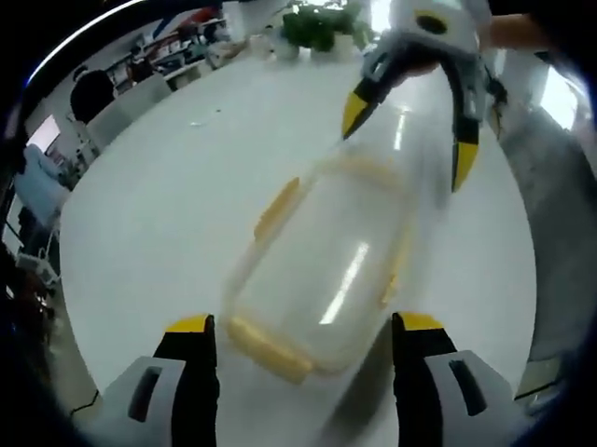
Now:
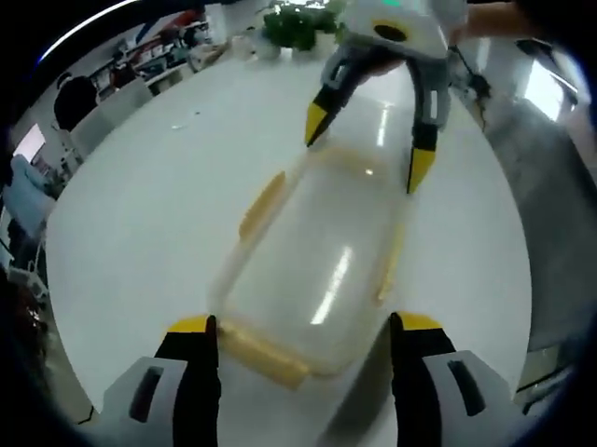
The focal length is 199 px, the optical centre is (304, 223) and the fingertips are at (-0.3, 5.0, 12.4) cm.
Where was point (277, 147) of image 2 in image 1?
[295, 150]
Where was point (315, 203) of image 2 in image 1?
[328, 206]
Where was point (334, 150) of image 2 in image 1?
[349, 155]
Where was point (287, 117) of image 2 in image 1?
[306, 119]
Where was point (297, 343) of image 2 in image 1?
[304, 340]
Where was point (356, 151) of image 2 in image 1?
[372, 155]
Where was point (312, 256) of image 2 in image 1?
[324, 257]
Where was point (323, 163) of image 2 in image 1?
[338, 168]
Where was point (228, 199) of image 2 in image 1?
[244, 200]
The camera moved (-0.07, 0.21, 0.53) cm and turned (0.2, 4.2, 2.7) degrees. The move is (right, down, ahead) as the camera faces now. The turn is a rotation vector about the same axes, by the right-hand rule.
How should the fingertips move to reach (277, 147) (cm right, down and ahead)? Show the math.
Match in image 1: (295, 150)
Lens distortion: small
Corrected for the turn = (295, 150) rotated by (-0.2, -4.2, -2.7) degrees = (277, 151)
Parallax in y = 151 - 147 = 4 px, too small to triangulate
Depth by eye ≈ 21.6 cm
Right of the camera ≈ -3.2 cm
Down from the camera ≈ -8.8 cm
From the fingertips = (right, down, depth) - fingertips = (-3.2, -8.8, 21.6) - (-0.3, 5.0, 12.4) = (-2.9, -13.8, 9.2) cm
If I closed now, would that point be between the fingertips? no
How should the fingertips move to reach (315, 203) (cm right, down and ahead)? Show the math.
Match in image 1: (328, 206)
Lens distortion: small
Corrected for the turn = (328, 206) rotated by (-0.2, -4.2, -2.7) degrees = (313, 206)
Parallax in y = 206 - 203 = 3 px, too small to triangulate
Depth by eye ≈ 16.9 cm
Right of the camera = (x - centre x) · depth / focal length = (315 - 304) · 16.9 / 199 = 0.9 cm
Down from the camera = (y - centre y) · depth / focal length = (203 - 223) · 16.9 / 199 = -1.7 cm
From the fingertips = (right, down, depth) - fingertips = (0.9, -1.7, 16.9) - (-0.3, 5.0, 12.4) = (1.2, -6.7, 4.5) cm
If I closed now, would that point be between the fingertips? no
